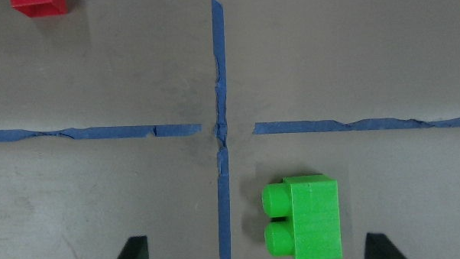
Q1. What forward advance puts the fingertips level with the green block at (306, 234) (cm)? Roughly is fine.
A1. 11 cm

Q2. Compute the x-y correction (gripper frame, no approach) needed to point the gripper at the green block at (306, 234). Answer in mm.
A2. 48 mm right, 48 mm down

